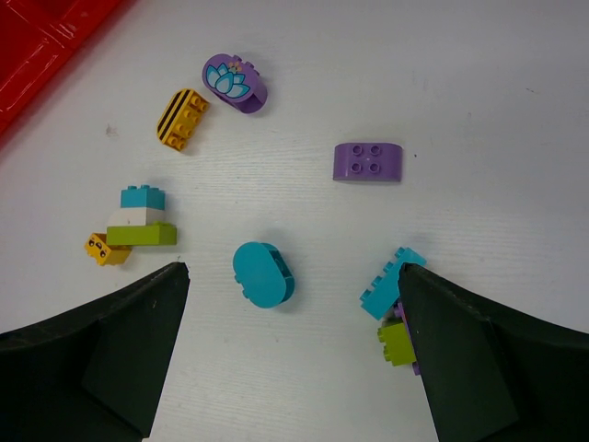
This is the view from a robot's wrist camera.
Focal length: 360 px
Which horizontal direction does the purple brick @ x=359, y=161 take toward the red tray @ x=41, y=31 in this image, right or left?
left

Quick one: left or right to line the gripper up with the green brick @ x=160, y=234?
left

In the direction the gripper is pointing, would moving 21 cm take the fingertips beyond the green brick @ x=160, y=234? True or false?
true

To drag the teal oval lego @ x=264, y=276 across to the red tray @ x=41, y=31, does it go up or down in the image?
up

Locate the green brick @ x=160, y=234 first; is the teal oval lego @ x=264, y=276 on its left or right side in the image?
right

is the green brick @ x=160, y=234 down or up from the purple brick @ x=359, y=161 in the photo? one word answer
down

